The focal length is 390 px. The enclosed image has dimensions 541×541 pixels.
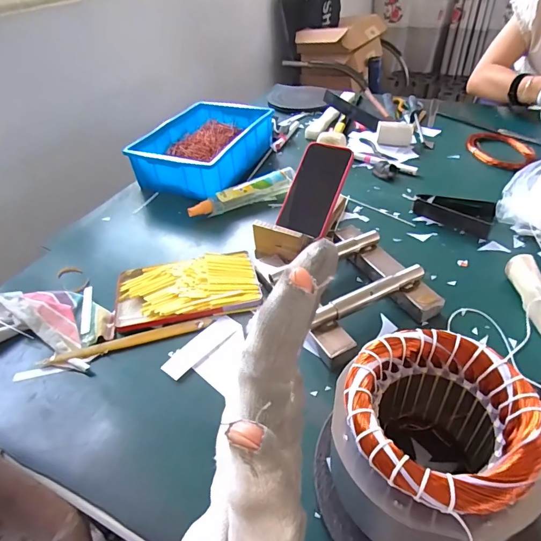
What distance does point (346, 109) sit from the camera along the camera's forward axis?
948 mm

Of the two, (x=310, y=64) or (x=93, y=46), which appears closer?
(x=93, y=46)

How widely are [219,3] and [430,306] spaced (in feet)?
4.660

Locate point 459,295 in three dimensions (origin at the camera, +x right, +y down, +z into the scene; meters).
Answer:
(0.257, 0.035, 0.535)

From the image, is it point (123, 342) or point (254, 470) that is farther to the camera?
point (123, 342)

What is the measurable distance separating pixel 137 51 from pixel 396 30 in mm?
1835

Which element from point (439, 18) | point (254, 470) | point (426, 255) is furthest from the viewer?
point (439, 18)

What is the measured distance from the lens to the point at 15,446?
40.7cm

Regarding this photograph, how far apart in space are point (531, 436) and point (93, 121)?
59.40 inches

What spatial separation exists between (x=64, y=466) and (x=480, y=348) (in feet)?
1.342

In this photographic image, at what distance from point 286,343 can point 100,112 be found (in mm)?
1467

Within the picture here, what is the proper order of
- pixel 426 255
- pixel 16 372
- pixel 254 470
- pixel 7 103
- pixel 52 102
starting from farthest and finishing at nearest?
pixel 52 102 → pixel 7 103 → pixel 426 255 → pixel 16 372 → pixel 254 470

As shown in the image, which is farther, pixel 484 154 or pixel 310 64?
pixel 310 64

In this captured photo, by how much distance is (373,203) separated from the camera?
0.715 m

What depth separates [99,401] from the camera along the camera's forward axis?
17.59 inches

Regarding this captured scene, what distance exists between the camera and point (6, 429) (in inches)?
16.42

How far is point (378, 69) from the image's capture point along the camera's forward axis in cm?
169.7

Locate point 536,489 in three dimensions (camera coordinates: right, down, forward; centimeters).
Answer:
(17.2, 14.1, 25.5)

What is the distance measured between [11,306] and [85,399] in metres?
0.182

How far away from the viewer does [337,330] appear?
0.482m

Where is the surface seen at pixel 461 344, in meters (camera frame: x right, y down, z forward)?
(0.149, 0.058, 0.307)

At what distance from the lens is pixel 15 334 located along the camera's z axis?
51.8cm

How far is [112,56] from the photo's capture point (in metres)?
1.261
